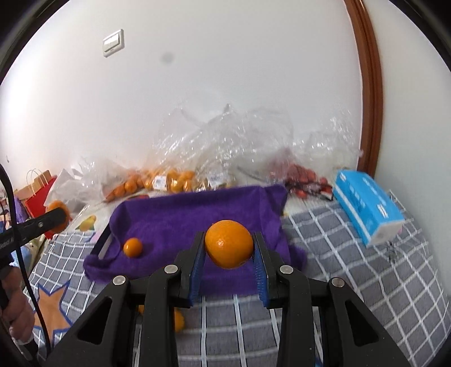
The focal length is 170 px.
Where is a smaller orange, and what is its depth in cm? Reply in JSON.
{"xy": [229, 245], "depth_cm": 9.8}
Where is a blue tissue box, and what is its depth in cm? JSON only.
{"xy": [366, 203], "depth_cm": 21.6}
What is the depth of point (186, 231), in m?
0.31
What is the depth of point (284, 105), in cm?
42.1
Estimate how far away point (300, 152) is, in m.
0.43
